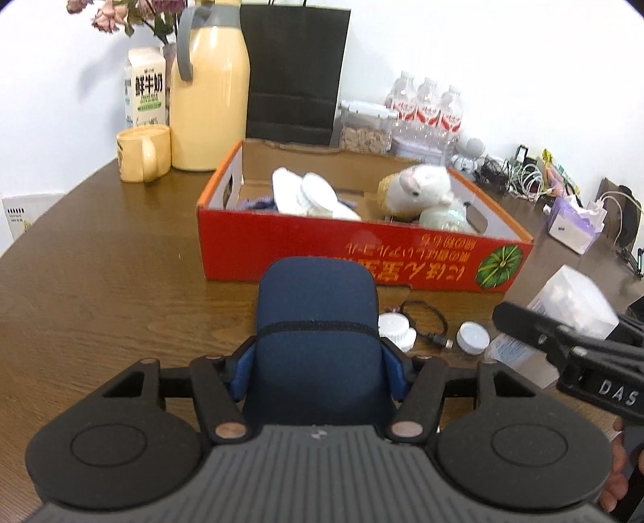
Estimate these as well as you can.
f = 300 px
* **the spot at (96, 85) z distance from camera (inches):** 20.2
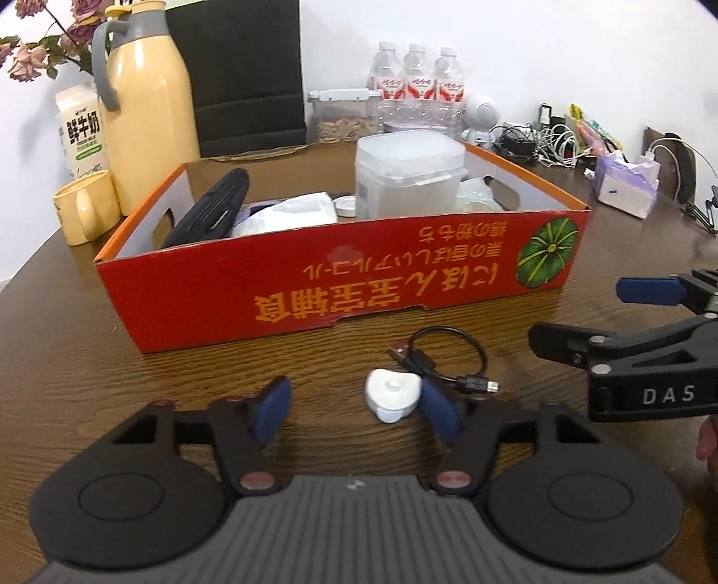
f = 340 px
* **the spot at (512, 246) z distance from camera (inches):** 7.7
